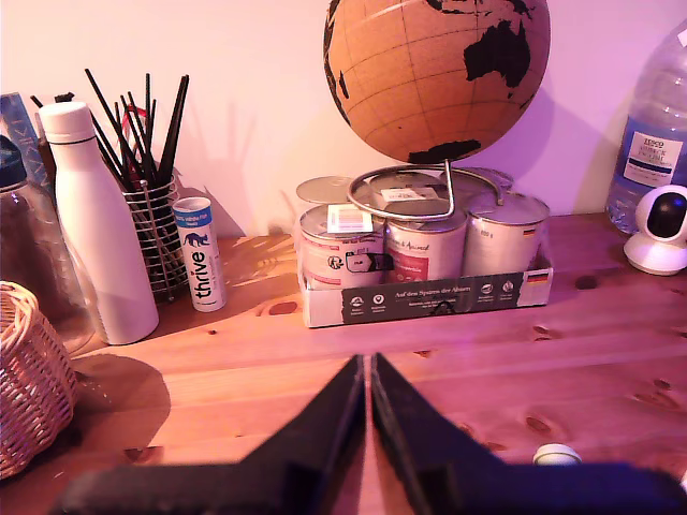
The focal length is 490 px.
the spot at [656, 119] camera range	64.9cm
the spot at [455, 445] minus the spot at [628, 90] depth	-62.1cm
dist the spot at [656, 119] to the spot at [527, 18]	33.5cm
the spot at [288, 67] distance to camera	64.8cm
